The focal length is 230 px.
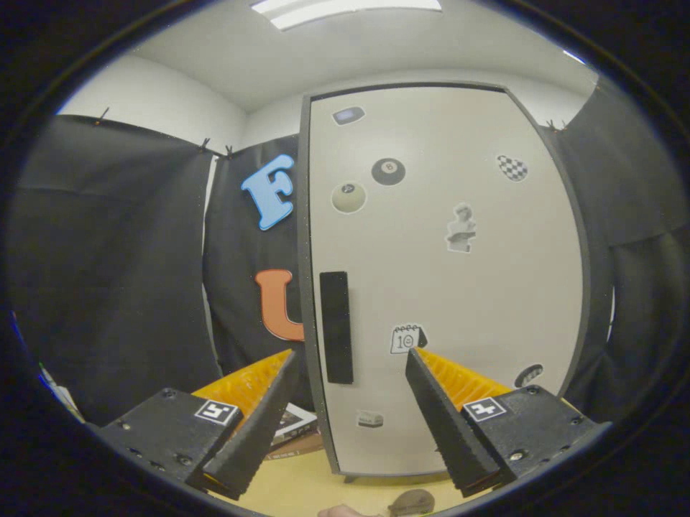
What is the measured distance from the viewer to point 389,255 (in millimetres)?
276

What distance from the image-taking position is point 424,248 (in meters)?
0.265

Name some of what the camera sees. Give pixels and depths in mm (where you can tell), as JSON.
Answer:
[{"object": "shoe cabinet", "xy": [453, 287]}, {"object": "flat printed box", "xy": [295, 424], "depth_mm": 456}, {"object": "light wooden floor", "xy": [302, 485]}]

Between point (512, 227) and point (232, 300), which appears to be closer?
point (512, 227)

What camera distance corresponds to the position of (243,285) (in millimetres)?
1023

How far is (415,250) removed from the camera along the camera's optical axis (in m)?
0.268

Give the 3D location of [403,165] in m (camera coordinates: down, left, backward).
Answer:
(-0.144, -0.079, -0.283)

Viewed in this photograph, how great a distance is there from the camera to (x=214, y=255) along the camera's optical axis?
1.022 m

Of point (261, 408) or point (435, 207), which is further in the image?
point (435, 207)

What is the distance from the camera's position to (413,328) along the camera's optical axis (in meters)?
0.257

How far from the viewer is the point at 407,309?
0.861 ft

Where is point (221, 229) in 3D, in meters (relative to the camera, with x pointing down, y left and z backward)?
(-0.169, 0.620, -1.035)

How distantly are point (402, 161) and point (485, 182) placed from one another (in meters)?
0.118

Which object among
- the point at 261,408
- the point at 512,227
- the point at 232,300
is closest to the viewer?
the point at 261,408

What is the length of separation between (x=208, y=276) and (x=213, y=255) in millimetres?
122

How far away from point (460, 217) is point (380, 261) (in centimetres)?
11.9

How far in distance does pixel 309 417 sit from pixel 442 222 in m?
0.654

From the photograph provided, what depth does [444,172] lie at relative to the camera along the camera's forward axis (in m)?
0.266
